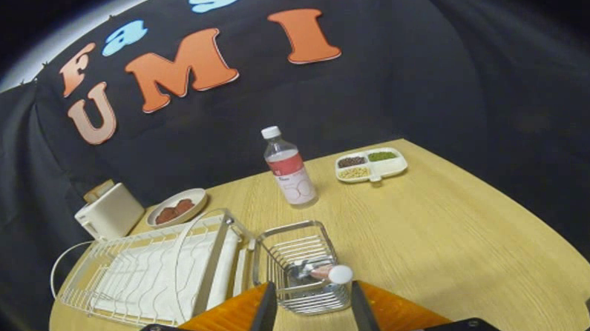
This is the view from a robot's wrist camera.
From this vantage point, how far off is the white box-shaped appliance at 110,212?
0.543 metres
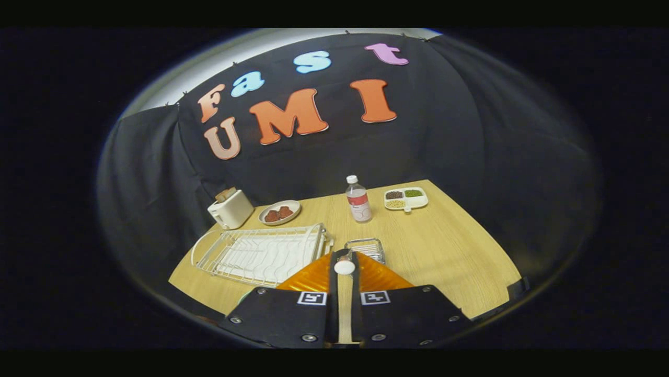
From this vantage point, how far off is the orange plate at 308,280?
0.097 metres
